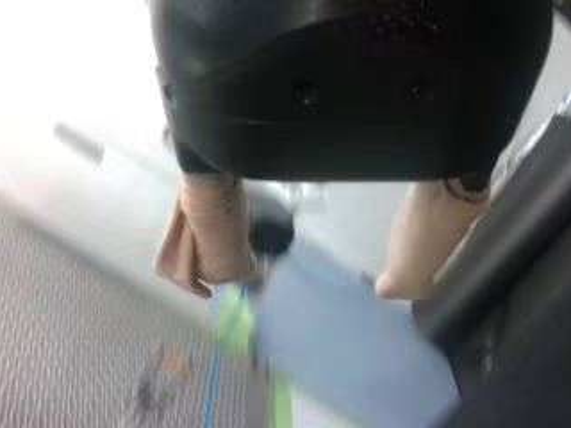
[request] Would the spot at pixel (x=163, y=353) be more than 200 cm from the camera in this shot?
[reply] No
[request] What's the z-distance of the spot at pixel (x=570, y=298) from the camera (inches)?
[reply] 33.4
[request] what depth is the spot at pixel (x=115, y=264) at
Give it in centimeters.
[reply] 88.2
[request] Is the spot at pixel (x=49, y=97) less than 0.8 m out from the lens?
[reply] No
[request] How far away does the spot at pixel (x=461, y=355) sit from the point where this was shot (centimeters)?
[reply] 137.5
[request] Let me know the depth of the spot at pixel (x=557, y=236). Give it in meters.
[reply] 1.285
